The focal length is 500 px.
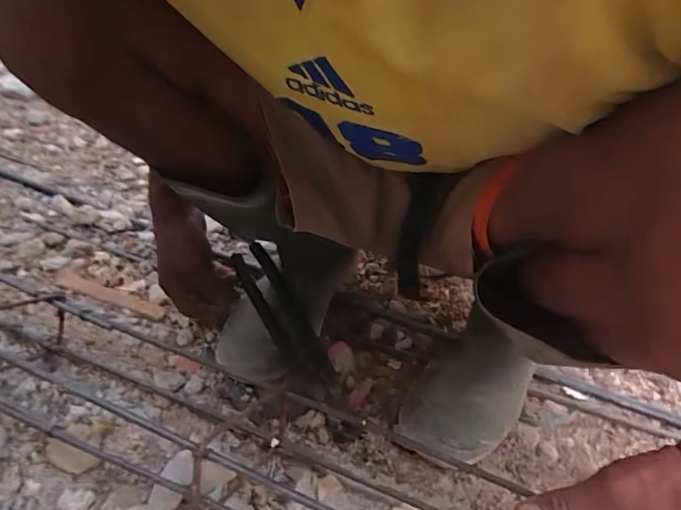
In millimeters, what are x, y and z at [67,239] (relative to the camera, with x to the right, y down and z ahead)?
(-364, -21, 684)

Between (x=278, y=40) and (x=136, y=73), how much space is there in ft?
0.426

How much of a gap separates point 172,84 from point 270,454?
0.339 m

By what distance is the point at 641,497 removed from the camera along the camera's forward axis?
11.59 inches

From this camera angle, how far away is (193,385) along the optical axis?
0.526 metres

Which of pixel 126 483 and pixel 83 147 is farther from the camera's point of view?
pixel 83 147

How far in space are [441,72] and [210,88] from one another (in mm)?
194

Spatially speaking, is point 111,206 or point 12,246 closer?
point 12,246

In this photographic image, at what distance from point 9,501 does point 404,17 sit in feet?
1.547

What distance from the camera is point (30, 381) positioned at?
50.8 cm

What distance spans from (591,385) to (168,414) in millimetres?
482

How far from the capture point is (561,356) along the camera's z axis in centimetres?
32.9

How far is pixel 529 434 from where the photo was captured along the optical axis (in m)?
0.520

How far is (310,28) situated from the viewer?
21.3 centimetres

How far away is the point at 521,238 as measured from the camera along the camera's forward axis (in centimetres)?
32.4

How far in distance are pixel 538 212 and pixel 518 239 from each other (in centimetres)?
3.6

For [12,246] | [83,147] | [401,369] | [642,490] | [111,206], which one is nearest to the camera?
[642,490]

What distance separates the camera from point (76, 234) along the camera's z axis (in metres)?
0.694

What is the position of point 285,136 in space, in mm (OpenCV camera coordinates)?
(-41, -90, 378)

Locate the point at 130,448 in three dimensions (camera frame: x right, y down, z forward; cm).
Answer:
(-19.3, 17.9, 46.8)

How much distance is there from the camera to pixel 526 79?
0.196 m

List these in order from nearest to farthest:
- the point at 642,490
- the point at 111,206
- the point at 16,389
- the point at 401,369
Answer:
the point at 642,490 → the point at 16,389 → the point at 401,369 → the point at 111,206

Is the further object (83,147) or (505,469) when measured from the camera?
(83,147)
